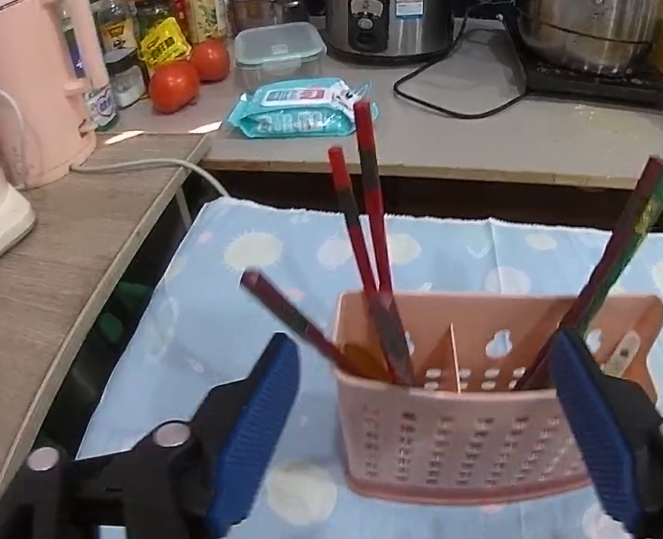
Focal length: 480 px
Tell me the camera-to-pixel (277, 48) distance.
712 mm
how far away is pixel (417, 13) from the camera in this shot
711 mm
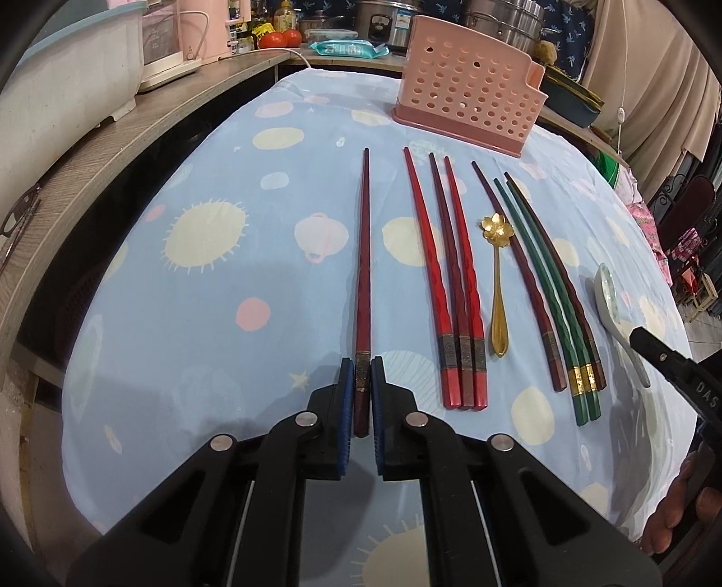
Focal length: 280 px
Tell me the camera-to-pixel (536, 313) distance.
163 mm
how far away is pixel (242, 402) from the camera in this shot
116 mm
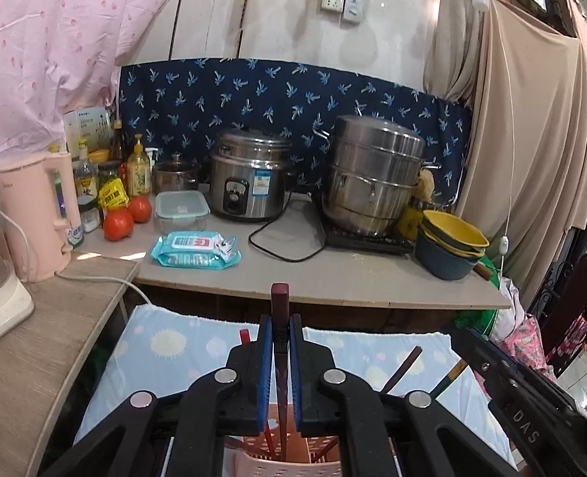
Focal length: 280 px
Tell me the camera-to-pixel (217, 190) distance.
777 mm
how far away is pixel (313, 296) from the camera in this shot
574 mm
